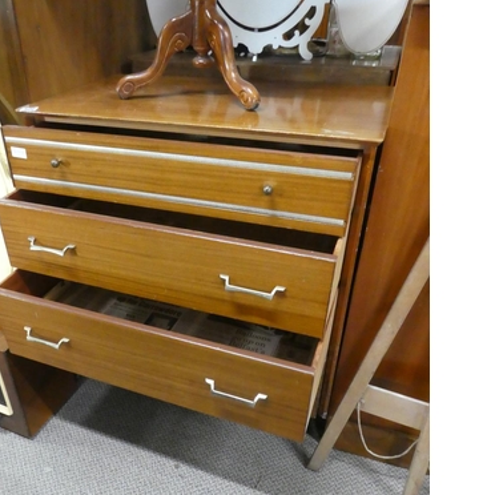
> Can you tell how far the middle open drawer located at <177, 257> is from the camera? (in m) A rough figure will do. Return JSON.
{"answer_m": 1.24}
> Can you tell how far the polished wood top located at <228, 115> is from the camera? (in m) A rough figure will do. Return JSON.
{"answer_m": 1.26}
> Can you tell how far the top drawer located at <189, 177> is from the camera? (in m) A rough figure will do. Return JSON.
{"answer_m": 1.21}
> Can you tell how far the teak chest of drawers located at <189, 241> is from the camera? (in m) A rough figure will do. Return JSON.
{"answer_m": 1.21}
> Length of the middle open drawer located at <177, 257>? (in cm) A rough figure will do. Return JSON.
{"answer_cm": 69}
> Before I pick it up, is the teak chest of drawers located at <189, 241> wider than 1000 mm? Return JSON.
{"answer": false}
